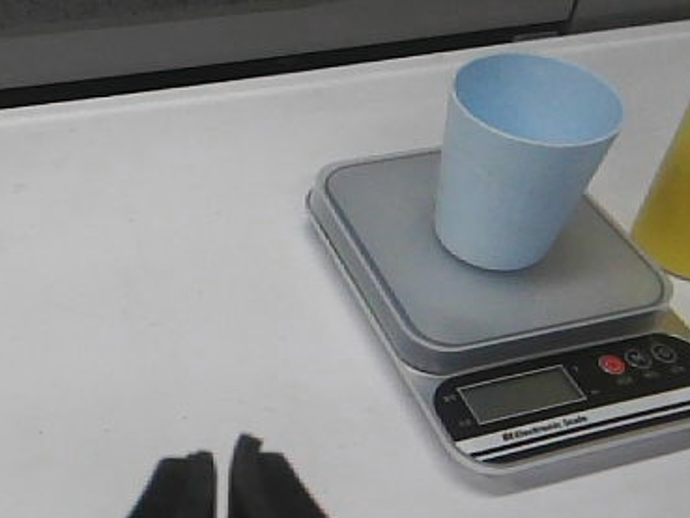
the cup @ <522, 156> estimated length: 100mm
true width of the cup @ <522, 156>: 66mm
the scale @ <518, 300> camera distance: 436mm
measured depth of the cup @ <522, 156>: 387mm
